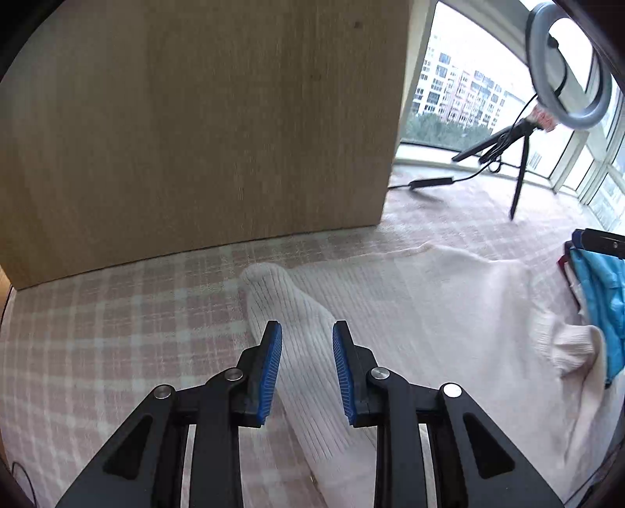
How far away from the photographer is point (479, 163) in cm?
38.2

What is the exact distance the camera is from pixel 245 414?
64 mm

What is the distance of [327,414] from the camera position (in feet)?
0.44

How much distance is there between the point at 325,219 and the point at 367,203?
0.04 meters

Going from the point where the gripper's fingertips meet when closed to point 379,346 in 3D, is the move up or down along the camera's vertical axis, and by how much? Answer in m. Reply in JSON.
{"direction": "down", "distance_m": 0.025}

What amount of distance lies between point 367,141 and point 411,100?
158 mm

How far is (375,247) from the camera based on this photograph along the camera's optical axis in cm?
22.6

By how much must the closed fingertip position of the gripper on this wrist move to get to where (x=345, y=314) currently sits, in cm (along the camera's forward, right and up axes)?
(5.5, 3.0, -0.2)

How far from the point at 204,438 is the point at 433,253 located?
248 millimetres

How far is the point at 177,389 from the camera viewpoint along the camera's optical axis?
0.13 meters

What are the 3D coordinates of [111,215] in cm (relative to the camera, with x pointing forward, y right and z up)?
(15.3, -16.9, 4.5)

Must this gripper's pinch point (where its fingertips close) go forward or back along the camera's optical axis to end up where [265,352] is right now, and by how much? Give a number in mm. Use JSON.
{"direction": "back", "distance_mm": 36}

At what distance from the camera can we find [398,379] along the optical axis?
0.237 feet

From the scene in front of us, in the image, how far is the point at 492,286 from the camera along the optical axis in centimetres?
21.0

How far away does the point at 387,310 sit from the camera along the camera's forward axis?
0.19 meters

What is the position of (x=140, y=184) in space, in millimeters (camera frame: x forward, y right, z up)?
(148, -132, 66)

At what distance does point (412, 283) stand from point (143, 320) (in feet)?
0.77

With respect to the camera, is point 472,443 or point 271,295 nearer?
point 472,443

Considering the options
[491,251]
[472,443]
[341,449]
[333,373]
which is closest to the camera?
[472,443]

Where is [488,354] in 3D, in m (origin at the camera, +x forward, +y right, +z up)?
(0.164, 0.165, -0.079)

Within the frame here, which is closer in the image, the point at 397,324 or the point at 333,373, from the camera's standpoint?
the point at 333,373

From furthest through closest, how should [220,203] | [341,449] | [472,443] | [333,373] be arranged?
[220,203] > [333,373] > [341,449] > [472,443]

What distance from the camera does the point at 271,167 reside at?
17.4 centimetres

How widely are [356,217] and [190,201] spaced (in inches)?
5.96

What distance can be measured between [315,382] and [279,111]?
0.19m

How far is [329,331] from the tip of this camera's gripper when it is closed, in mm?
43

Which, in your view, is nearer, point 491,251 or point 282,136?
point 282,136
